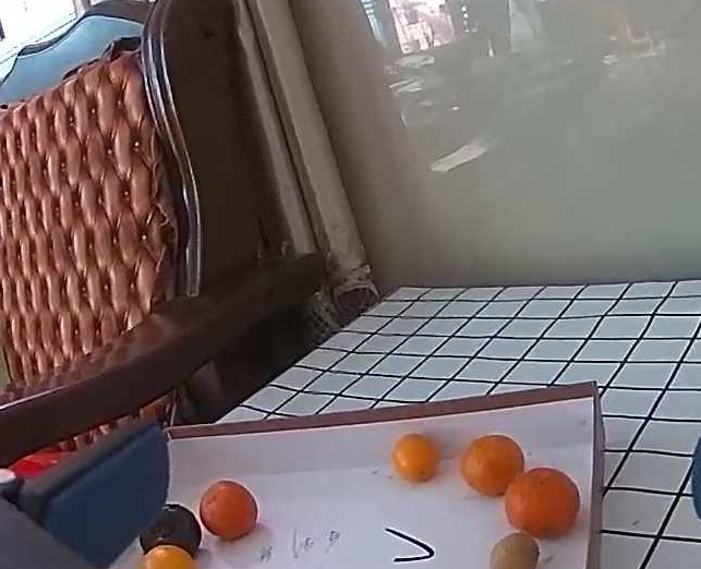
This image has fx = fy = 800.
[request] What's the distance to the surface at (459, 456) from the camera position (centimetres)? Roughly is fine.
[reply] 54 centimetres
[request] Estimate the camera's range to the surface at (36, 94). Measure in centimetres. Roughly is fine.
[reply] 106 centimetres
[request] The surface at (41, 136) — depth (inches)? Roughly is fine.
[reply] 40 inches
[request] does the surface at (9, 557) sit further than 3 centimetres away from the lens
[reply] yes
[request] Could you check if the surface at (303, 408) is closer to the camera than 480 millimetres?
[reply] no
